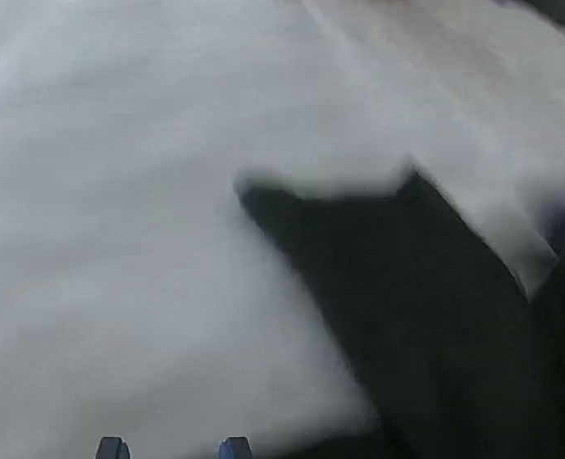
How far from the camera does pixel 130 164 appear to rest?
295 mm

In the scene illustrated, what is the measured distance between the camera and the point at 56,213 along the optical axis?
24.6 centimetres

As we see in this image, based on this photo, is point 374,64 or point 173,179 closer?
point 173,179

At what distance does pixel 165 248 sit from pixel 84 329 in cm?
6.5

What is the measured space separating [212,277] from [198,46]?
1.022ft

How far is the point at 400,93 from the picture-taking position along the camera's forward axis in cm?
53.5

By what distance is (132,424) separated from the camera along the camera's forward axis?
174mm

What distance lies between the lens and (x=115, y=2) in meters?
0.538

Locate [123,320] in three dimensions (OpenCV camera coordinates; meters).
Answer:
(-0.069, 0.039, 0.209)

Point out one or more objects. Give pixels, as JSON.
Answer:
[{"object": "pants", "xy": [393, 322]}]

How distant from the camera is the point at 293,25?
0.610m

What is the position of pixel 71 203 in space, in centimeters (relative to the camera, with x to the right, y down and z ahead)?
(-11.1, -1.7, 25.5)

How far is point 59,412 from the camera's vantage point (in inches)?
6.56

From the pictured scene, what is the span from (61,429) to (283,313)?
0.384 feet

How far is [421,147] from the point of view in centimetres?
44.1

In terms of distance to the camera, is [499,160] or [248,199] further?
[499,160]

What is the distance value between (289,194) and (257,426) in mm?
156

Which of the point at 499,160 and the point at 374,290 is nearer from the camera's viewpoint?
the point at 374,290
